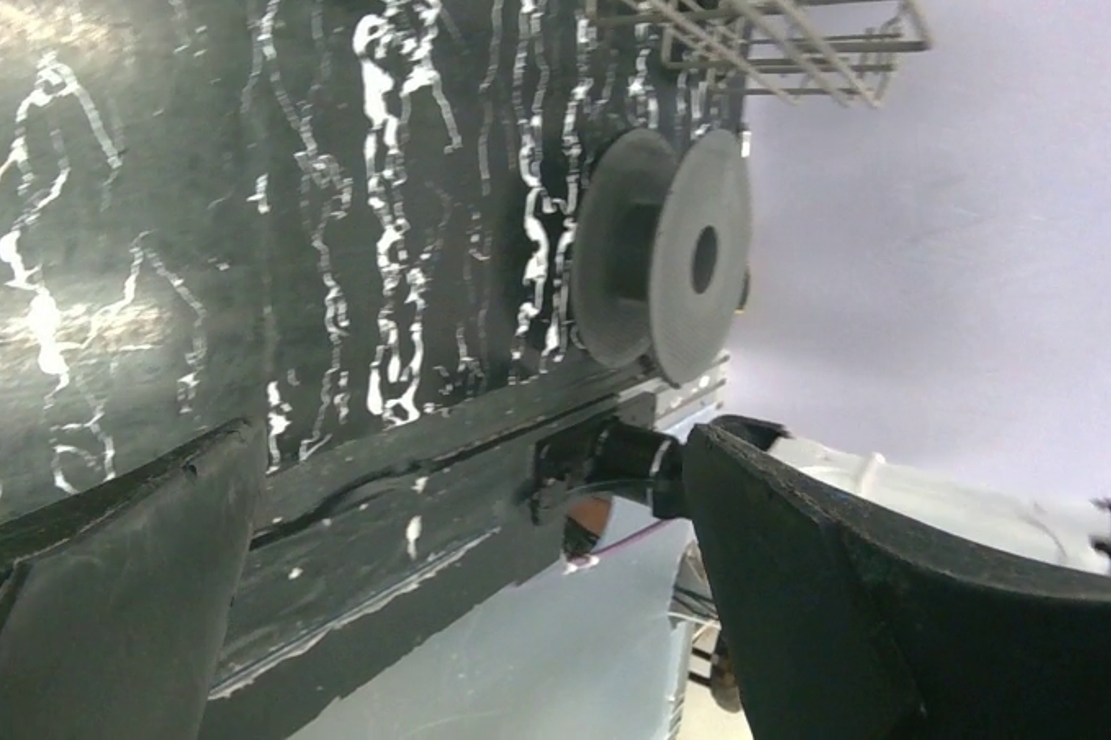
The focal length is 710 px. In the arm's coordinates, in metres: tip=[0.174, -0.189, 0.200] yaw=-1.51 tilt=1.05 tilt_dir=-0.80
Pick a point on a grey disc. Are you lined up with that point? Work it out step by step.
Grey disc: pixel (706, 216)
Spot straight below the gripper: (70, 316)
Gap right in the image ~ 0.435 m
Gap up in the image ~ 0.011 m
Image right, in the arm's axes = (cos(yaw), sin(yaw)) = (cos(-1.51), sin(-1.51)) = (0.061, -0.998)
Image up, in the arm's axes = (-sin(yaw), cos(yaw)) = (0.998, 0.061)
Move = gap right * image right + gap up * image up = 0.435 * (0.061, -0.998) + 0.011 * (0.998, 0.061) = (0.038, -0.433) m
New position = tip + move = (0.174, -0.189) + (0.038, -0.433) = (0.212, -0.622) m
Length of the move = sqrt(0.038**2 + (-0.433)**2) = 0.435 m
Lined up (within 0.02 m)? 0.435 >= 0.02, so no
